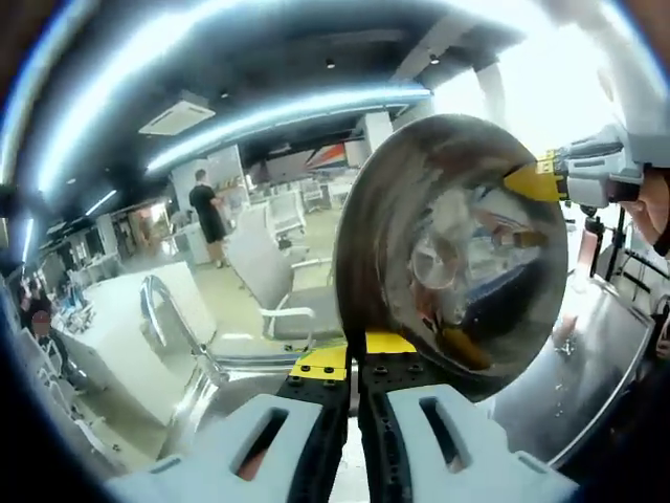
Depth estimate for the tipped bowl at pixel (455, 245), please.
13.2 centimetres.
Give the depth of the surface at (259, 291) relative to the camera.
105.8 centimetres.
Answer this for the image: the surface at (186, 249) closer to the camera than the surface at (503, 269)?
Nope.
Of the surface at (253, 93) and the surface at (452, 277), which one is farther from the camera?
The surface at (253, 93).
